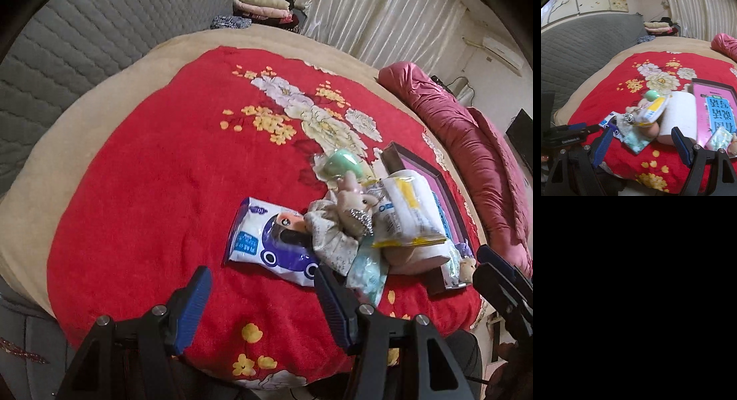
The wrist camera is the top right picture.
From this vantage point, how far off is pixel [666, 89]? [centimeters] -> 36.3 cm
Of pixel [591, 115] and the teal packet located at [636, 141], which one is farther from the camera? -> Pixel [591, 115]
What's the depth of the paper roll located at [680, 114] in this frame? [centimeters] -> 18.4 cm
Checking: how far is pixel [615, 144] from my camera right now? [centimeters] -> 23.3 cm
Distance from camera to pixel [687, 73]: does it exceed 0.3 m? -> Yes
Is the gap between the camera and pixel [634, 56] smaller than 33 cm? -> No
